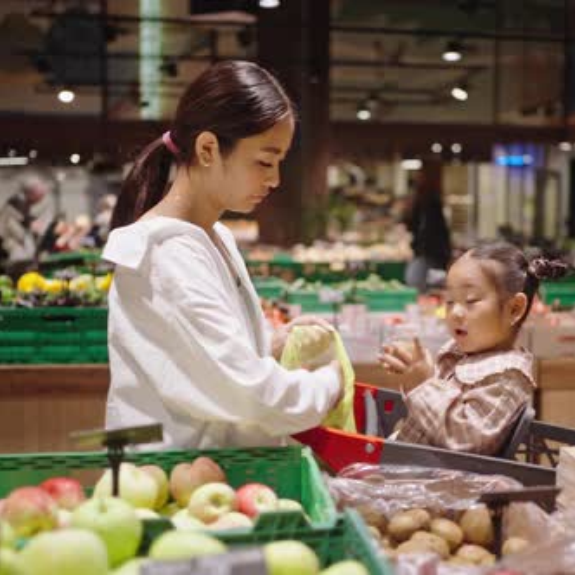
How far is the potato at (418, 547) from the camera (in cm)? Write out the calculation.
Endpoints: (397, 547), (433, 546)
True size: about 6.3 cm
Size in pixels = sqrt((433 - 397)^2 + (547 - 546)^2) = 36 px
Focal length: about 960 px
Depth = focal length * true size / size in pixels = 960 * 6.3 / 36 = 168.0 cm
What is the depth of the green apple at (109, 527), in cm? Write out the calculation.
Endpoints: (82, 503), (136, 554)
True size: about 10.6 cm
Size in pixels = sqrt((136 - 82)^2 + (554 - 503)^2) = 74 px
Depth = focal length * true size / size in pixels = 960 * 10.6 / 74 = 137.5 cm
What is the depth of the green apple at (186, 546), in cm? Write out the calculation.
Endpoints: (147, 551), (225, 546)
True size: about 10.7 cm
Size in pixels = sqrt((225 - 147)^2 + (551 - 546)^2) = 78 px
Depth = focal length * true size / size in pixels = 960 * 10.7 / 78 = 131.7 cm
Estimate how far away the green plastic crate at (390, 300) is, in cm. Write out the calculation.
Endpoints: (358, 300), (417, 298)
True size: about 36.2 cm
Size in pixels = sqrt((417 - 358)^2 + (300 - 298)^2) = 59 px
Depth = focal length * true size / size in pixels = 960 * 36.2 / 59 = 589.0 cm
